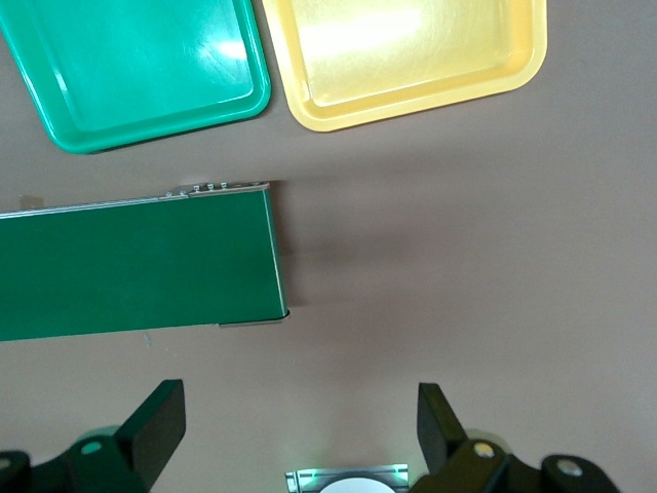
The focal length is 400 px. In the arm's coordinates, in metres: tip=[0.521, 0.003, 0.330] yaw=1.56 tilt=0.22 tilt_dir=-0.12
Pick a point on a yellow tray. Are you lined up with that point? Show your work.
Yellow tray: pixel (361, 61)
Going straight down, the gripper lands at: (325, 207)
Gap right in the image ≈ 0.041 m
Gap up in the image ≈ 0.161 m
Image right, in the arm's axes = (cos(yaw), sin(yaw)) = (cos(1.56), sin(1.56)) = (0.011, 1.000)
Image up, in the arm's axes = (-sin(yaw), cos(yaw)) = (-1.000, 0.011)
Move = gap right × image right + gap up × image up = 0.041 × (0.011, 1.000) + 0.161 × (-1.000, 0.011) = (-0.161, 0.043) m
Target = tip + move = (0.521, 0.003) + (-0.161, 0.043) = (0.360, 0.046) m
Distance to move = √((-0.161)² + 0.043²) = 0.167 m
Lined up (within 0.02 m)? 0.167 ≥ 0.02, so no
